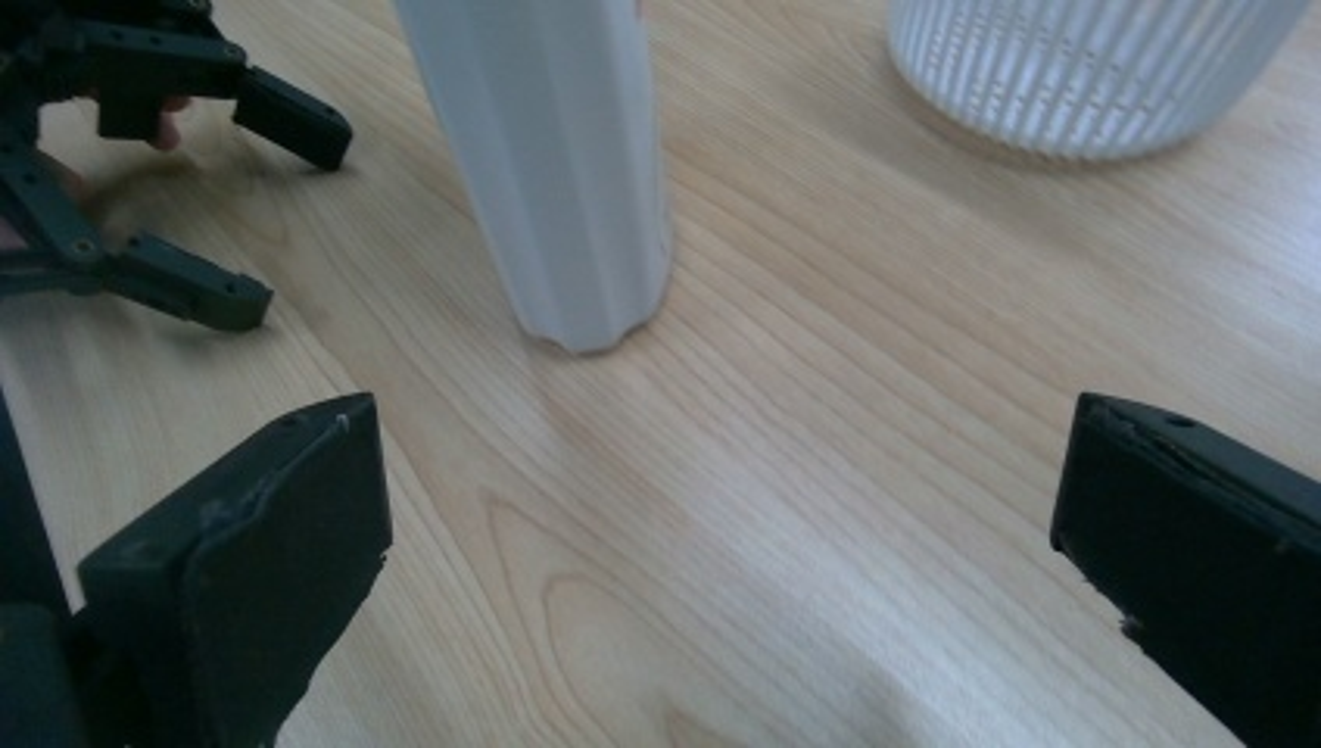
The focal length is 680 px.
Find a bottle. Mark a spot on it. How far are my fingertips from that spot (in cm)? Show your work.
Where the fingertips would meet: pixel (712, 413), depth ≈ 11.2 cm
Bottle: pixel (534, 67), depth ≈ 13.7 cm
Ahead = object depth − fingertip depth = 13.7 − 11.2 = 2.5 cm
Right of the fingertips ≈ -3.4 cm
Down from the fingertips ≈ -6.9 cm
Total distance = √(ahead² + right² + down²) = √(2.5² + (-3.4)² + (-6.9)²) = 8.1 cm
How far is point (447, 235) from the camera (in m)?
0.244
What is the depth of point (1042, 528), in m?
0.162
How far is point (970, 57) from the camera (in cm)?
22.2
